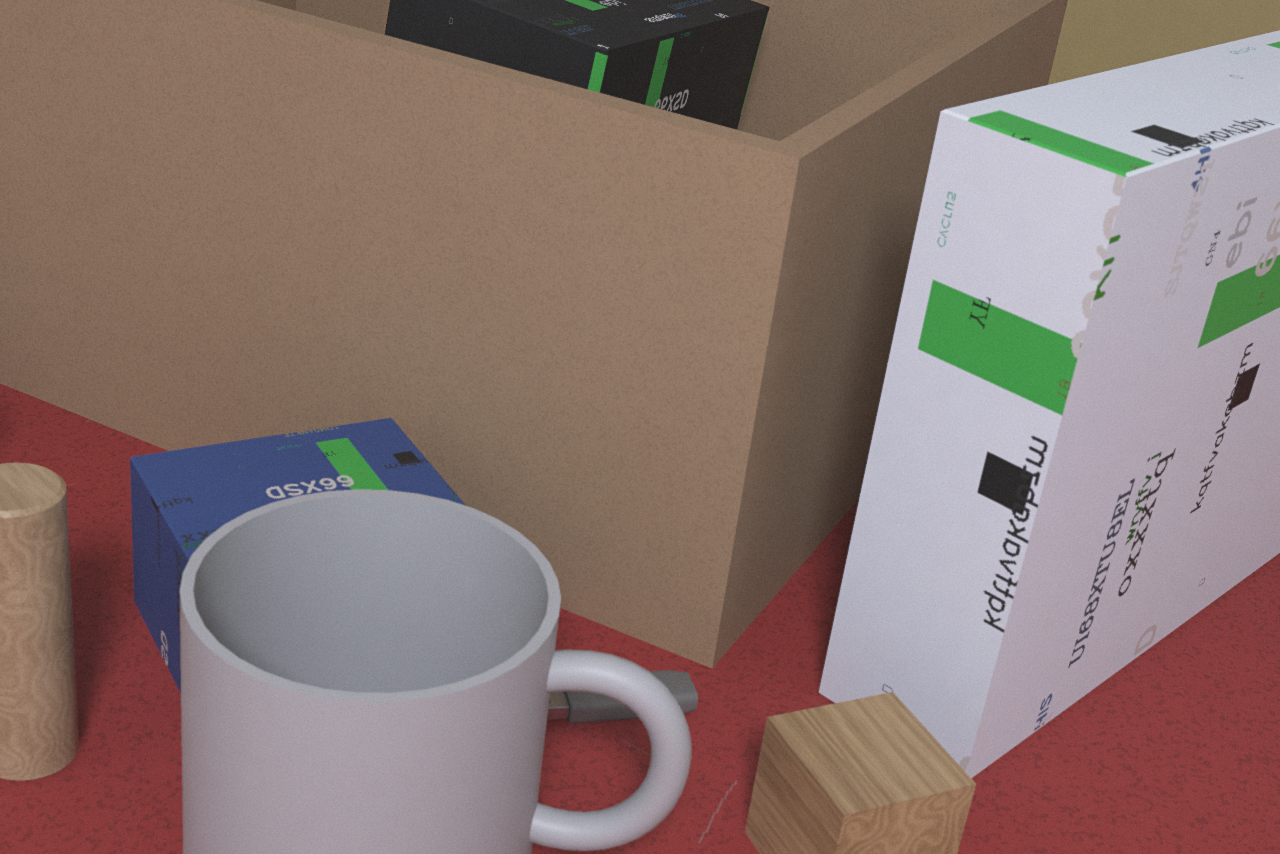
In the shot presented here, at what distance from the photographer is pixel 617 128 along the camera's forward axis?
46.9cm

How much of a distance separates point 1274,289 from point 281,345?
0.321 metres

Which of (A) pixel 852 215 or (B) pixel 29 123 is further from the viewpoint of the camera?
(B) pixel 29 123

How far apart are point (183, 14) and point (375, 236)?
0.308 ft

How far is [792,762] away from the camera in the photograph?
0.431 metres

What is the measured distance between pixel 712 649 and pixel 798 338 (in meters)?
0.103

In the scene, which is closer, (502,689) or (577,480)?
(502,689)

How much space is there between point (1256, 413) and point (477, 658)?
0.902ft

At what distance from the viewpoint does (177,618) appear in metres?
0.472

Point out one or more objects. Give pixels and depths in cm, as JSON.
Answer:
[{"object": "mug", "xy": [390, 631], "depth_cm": 45.1}]

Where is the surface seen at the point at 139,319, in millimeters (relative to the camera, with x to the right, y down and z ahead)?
(-177, -38, 586)

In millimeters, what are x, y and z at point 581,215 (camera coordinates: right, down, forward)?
(-17, -62, 485)

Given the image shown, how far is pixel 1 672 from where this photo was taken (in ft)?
1.394

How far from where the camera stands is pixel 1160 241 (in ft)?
1.414

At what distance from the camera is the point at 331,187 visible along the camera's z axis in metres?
0.524

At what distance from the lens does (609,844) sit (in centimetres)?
41.7

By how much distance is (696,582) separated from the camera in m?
0.516

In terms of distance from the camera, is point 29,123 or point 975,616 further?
point 29,123
